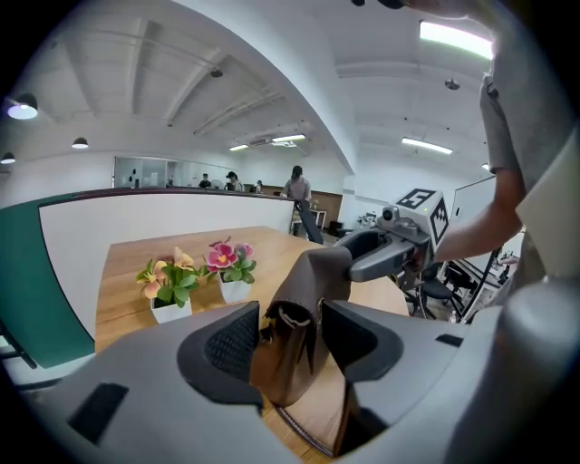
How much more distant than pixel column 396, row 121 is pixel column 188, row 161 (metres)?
2.53 m.

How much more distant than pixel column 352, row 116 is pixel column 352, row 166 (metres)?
0.89 m.

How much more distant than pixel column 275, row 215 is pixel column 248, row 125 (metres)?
2.67 m.

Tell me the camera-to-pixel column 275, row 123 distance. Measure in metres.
3.72 m.

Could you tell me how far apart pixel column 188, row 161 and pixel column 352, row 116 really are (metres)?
6.36 m.

